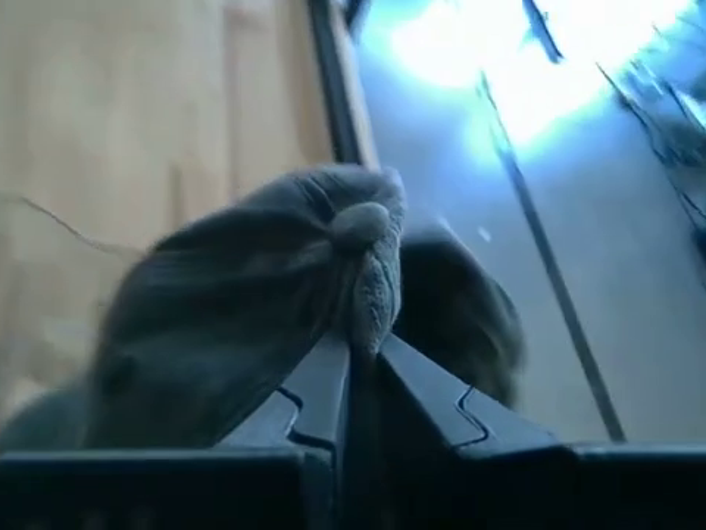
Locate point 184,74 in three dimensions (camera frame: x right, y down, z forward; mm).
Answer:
(-152, -172, 418)

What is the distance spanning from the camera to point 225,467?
0.034 meters

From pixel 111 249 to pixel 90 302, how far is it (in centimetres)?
4.1

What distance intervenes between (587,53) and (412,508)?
3642mm

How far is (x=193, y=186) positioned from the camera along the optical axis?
0.362m

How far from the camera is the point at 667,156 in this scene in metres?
2.916

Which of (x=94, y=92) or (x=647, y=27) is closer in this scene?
(x=94, y=92)

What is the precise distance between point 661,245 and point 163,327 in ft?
9.172

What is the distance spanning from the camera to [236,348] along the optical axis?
0.390ft

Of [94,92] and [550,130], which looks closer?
[94,92]

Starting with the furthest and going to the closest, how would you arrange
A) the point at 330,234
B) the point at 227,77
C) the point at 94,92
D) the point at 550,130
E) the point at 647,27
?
the point at 647,27
the point at 550,130
the point at 227,77
the point at 94,92
the point at 330,234

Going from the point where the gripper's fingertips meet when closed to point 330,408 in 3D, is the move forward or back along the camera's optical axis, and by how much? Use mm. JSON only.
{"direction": "back", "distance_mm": 42}

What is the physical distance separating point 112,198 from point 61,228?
0.138 ft

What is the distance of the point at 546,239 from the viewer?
2089mm

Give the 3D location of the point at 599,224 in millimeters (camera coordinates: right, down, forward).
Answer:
(1147, -189, 2309)

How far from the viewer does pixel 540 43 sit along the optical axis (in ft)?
9.827

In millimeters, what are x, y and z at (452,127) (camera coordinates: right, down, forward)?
(453, -633, 2232)

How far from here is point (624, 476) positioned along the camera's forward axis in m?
0.036

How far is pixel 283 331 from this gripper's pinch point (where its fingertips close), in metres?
0.021

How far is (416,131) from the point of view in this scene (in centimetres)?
210.4

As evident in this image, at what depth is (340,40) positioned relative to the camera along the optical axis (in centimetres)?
52.6

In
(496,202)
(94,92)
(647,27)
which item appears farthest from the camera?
(647,27)

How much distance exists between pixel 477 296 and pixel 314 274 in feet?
0.189

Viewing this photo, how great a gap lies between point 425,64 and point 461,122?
15.30 inches

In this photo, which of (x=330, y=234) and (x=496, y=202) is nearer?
(x=330, y=234)

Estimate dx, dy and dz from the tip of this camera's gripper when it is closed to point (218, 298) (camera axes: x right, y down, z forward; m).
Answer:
(-0.038, -0.010, 0.014)

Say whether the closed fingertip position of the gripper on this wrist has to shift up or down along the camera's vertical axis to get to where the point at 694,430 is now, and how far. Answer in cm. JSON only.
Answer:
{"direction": "down", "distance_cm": 60.1}
